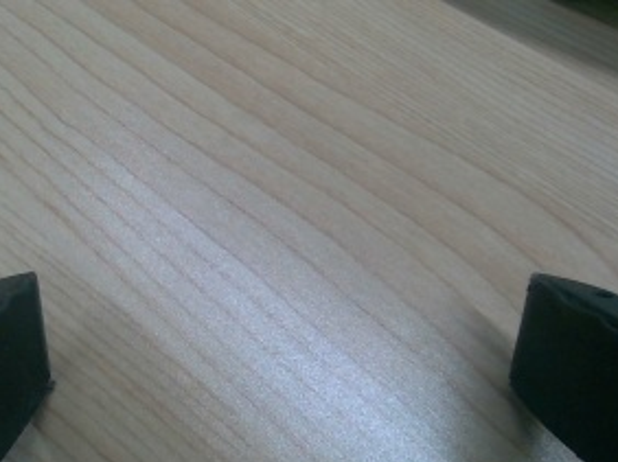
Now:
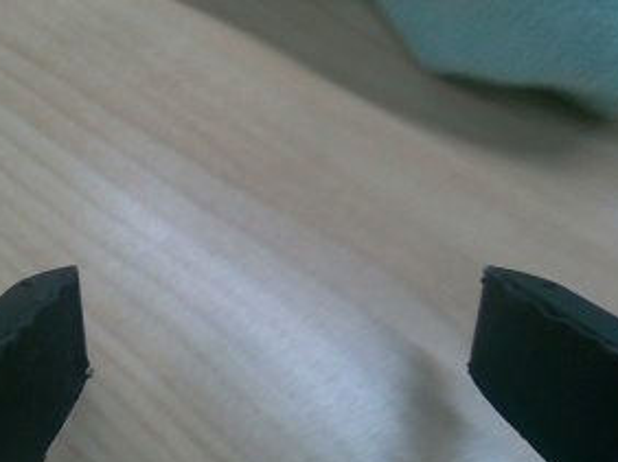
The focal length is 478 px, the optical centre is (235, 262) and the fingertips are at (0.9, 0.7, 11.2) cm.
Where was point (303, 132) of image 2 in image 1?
[412, 44]
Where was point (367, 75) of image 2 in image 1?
out of view
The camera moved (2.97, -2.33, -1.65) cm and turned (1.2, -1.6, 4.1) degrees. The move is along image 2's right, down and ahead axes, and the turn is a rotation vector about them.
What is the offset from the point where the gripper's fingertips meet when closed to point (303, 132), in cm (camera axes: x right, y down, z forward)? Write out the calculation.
Same point in image 1: (412, 44)
Lens distortion: small
Corrected for the turn = (412, 44) rotated by (-1.2, 1.6, -4.1) degrees = (410, 41)
Parallax in x = 410 - 303 = 107 px
Pixels from centre = 410 - 235 = 175 px
Depth = (focal length * move right - pixels from centre * move ahead) / parallax = (478 * 2.97 - 175 * (-1.65)) / 107 = (1419.66 - (-288.75)) / 107 = 1708.41 / 107 = 16.0 cm
Right of the camera = (x - centre x) * depth / focal length = (303 - 235) * 16.0 / 478 = 2.3 cm
Down from the camera = (y - centre y) * depth / focal length = (132 - 262) * 16.0 / 478 = -4.4 cm
From the fingertips = (right, down, depth) - fingertips = (2.3, -4.4, 16.0) - (0.9, 0.7, 11.2) = (1.4, -5.1, 4.8) cm
Between the fingers? no
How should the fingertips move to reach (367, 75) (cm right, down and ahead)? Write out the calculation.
Same point in image 1: out of view, so can't triangulate
Estimated depth: about 16.6 cm
Right of the camera = (x - centre x) * depth / focal length = (367 - 235) * 16.6 / 478 = 4.6 cm
Down from the camera = (y - centre y) * depth / focal length = (75 - 262) * 16.6 / 478 = -6.5 cm
From the fingertips = (right, down, depth) - fingertips = (4.6, -6.5, 16.6) - (0.9, 0.7, 11.2) = (3.7, -7.2, 5.4) cm
Between the fingers? no
